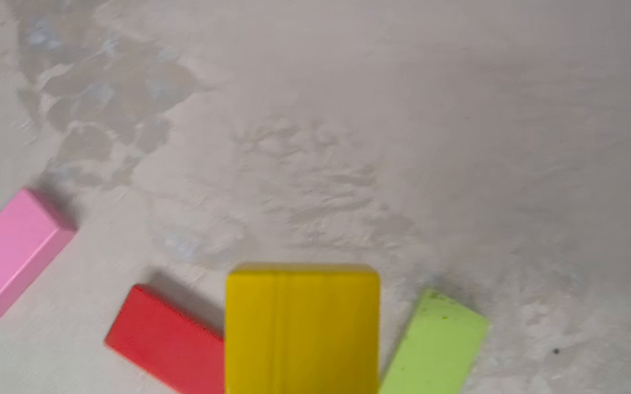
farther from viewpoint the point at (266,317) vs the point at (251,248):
The point at (251,248)
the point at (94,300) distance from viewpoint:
22.1 cm
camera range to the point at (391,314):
21.1 cm
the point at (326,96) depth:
23.4 cm
